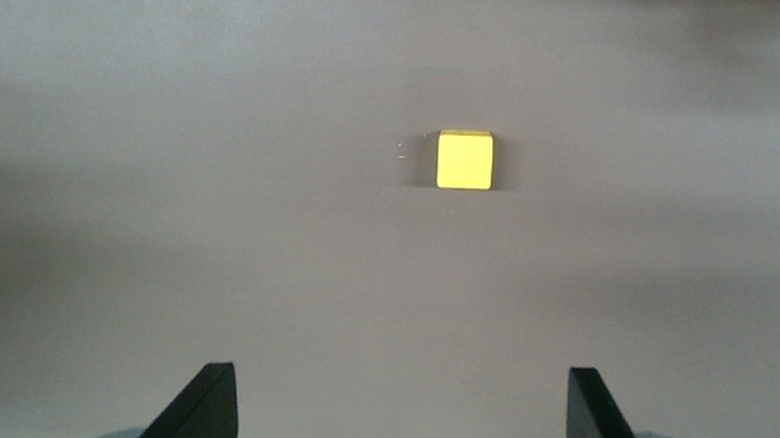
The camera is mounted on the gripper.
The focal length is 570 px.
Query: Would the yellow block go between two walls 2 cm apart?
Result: no
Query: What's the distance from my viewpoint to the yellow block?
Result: around 50.7 cm
